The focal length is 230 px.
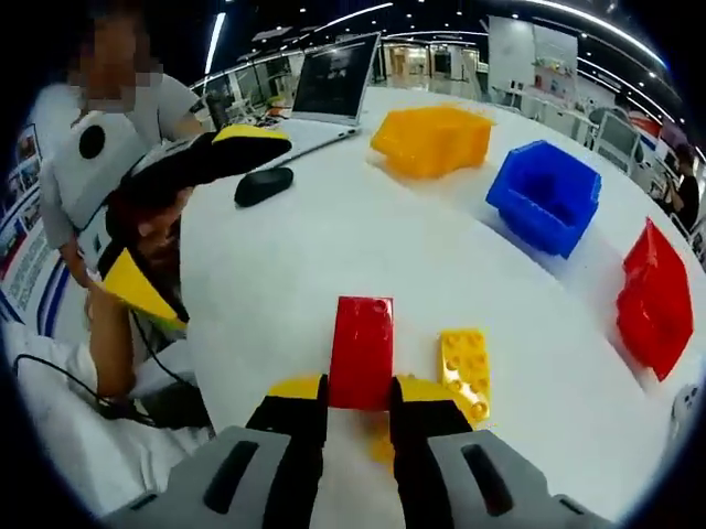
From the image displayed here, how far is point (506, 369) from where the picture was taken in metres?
0.133

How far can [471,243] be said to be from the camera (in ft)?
0.704

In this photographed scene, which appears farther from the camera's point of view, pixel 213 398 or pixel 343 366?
pixel 213 398

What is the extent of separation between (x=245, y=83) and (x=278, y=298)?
568.1 centimetres

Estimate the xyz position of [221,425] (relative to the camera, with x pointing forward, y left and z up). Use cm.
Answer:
(12.7, 10.8, -12.6)

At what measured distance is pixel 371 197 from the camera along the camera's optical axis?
282 millimetres

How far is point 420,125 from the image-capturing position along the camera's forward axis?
32.8cm

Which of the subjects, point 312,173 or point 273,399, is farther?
point 312,173

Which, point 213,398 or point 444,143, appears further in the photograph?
point 444,143

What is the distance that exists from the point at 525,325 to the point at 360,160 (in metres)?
0.334

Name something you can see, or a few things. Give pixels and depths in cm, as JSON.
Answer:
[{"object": "yellow block", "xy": [466, 369], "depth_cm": 12.3}, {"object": "black mouse", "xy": [263, 185], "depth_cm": 30.4}, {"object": "white table", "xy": [331, 243], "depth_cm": 23.7}, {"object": "laptop", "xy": [331, 83], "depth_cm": 44.4}, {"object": "red block", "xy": [362, 349], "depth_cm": 10.9}]

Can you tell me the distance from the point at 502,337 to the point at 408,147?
0.249 metres

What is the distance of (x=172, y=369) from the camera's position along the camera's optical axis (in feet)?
0.737

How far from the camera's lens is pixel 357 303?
0.411 ft

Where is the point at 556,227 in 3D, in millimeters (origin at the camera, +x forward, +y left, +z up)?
(161, -191, 37)

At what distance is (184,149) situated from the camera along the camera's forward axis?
3.80 inches

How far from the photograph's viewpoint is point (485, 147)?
11.52 inches

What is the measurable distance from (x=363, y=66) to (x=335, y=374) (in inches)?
21.39
